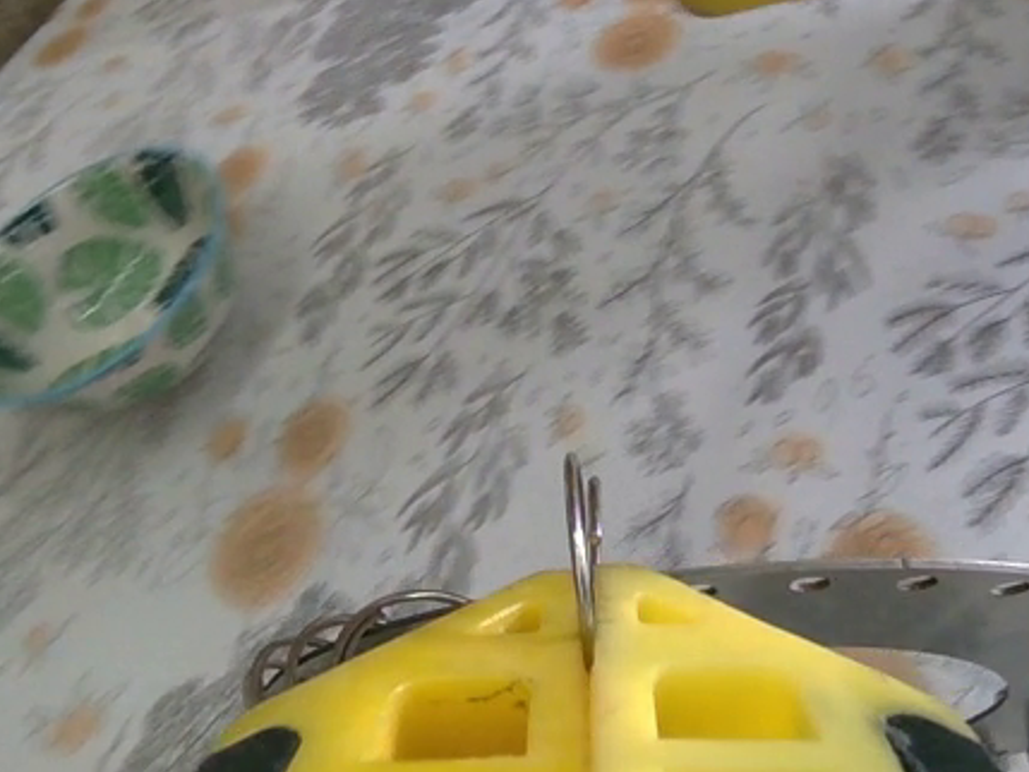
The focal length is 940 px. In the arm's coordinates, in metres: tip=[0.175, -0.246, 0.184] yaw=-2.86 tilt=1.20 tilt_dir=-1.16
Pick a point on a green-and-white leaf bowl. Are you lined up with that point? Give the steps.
Green-and-white leaf bowl: at (94, 298)
Spot straight below the gripper: below the image
Gap right in the image ≈ -0.266 m
Gap up in the image ≈ 0.223 m
Image right, in the arm's axes = (cos(yaw), sin(yaw)) = (cos(-2.86), sin(-2.86)) = (-0.961, -0.278)
Image up, in the arm's axes = (-sin(yaw), cos(yaw)) = (0.278, -0.961)
Move = gap right · image right + gap up · image up = -0.266 · (-0.961, -0.278) + 0.223 · (0.278, -0.961) = (0.318, -0.140) m
Target = tip + move = (0.175, -0.246) + (0.318, -0.140) = (0.493, -0.386) m
Length of the move = √(0.318² + (-0.140)²) = 0.347 m
Lined up (within 0.02 m)? 0.347 ≥ 0.02, so no
